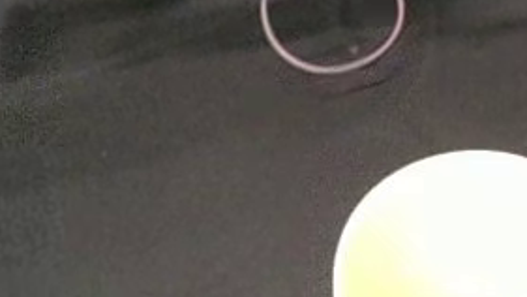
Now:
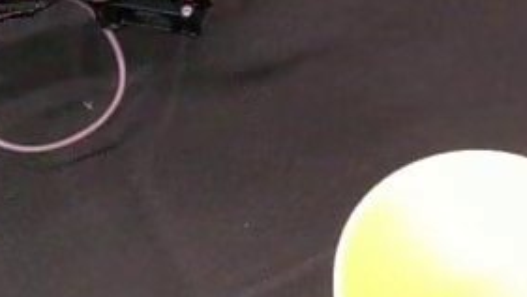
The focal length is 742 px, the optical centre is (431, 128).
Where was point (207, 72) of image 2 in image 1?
[457, 25]
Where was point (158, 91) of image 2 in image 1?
[414, 39]
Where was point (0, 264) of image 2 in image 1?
[296, 170]
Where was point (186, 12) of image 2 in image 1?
out of view
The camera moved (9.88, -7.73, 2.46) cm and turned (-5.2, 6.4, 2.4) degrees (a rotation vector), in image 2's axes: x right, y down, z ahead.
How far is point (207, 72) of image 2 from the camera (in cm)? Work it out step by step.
In image 1: (457, 25)
Lens distortion: small
Without the rotation = (457, 25) rotated by (5.2, -6.4, -2.4) degrees = (368, -44)
Shift in x = 368 - 207 = 161 px
Pixels from centre = 368 - 431 = -63 px
Depth = (focal length * move right - pixels from centre * move ahead) / shift = (742 * 9.88 - (-63) * 2.46) / 161 = (7330.96 - (-154.98)) / 161 = 7485.94 / 161 = 46.5 cm
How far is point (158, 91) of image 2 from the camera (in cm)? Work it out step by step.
In image 1: (414, 39)
Lens distortion: small
Without the rotation = (414, 39) rotated by (5.2, -6.4, -2.4) degrees = (324, -29)
Shift in x = 324 - 158 = 166 px
Pixels from centre = 324 - 431 = -107 px
Depth = (focal length * move right - pixels from centre * move ahead) / shift = (742 * 9.88 - (-107) * 2.46) / 166 = (7330.96 - (-263.22)) / 166 = 7594.18 / 166 = 45.7 cm
